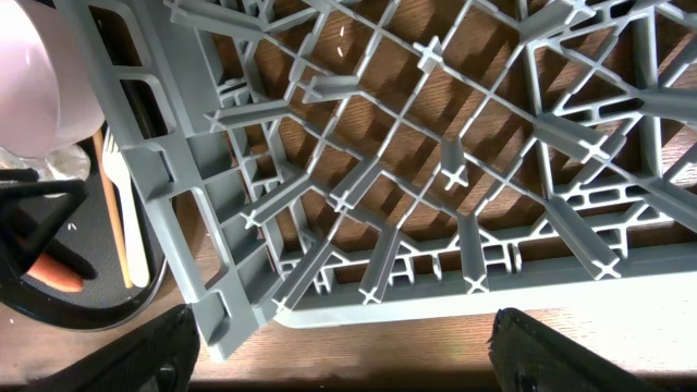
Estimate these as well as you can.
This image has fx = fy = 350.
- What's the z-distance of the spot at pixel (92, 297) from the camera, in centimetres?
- I'd say 38.6 centimetres.
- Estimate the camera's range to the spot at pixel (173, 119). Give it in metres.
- Estimated at 0.220 metres.
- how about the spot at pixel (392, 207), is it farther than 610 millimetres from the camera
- Nope
